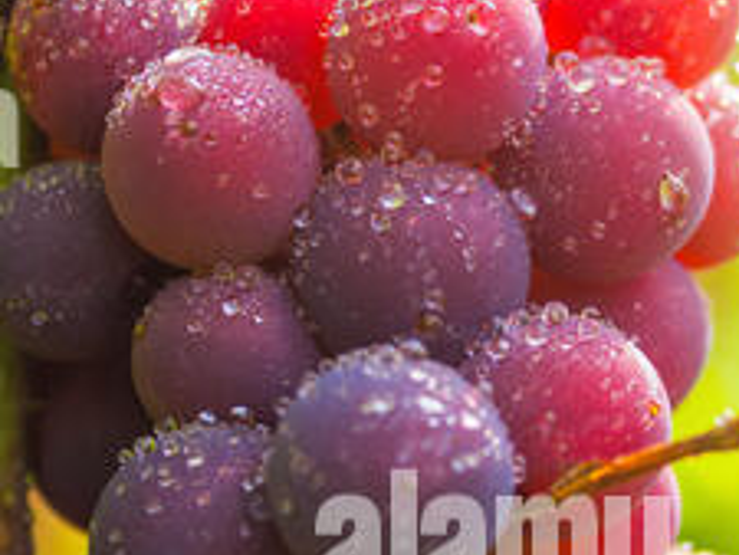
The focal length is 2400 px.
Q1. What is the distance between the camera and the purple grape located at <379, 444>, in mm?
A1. ~149 millimetres

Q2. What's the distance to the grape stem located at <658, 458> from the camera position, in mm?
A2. ~155 millimetres

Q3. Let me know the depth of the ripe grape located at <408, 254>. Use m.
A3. ~0.160 metres

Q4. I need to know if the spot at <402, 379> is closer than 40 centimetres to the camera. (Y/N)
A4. Y

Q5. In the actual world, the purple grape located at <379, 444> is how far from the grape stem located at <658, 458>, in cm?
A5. ~1.9 centimetres

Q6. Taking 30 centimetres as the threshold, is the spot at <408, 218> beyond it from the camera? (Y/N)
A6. N

